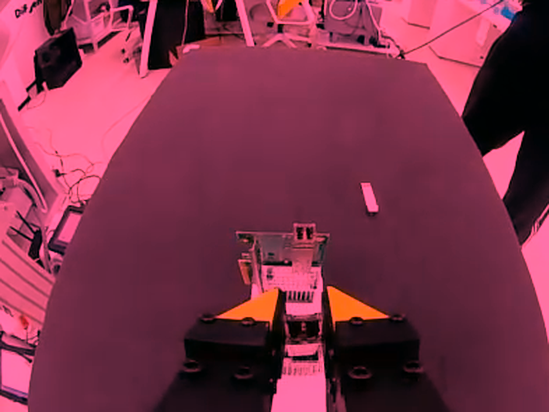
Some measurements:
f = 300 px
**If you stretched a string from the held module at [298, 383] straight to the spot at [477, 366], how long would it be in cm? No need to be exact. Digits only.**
21

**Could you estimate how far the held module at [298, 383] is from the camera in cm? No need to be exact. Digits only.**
26

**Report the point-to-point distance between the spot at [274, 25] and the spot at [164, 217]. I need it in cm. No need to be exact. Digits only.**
244

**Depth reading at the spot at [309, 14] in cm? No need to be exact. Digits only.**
201

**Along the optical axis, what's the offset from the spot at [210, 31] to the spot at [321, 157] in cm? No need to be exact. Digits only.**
-213

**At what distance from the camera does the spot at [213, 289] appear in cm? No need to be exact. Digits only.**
33

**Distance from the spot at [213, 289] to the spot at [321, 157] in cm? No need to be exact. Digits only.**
26

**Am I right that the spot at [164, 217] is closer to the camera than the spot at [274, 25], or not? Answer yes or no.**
Yes.

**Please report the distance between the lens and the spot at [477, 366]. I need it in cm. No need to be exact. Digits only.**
24

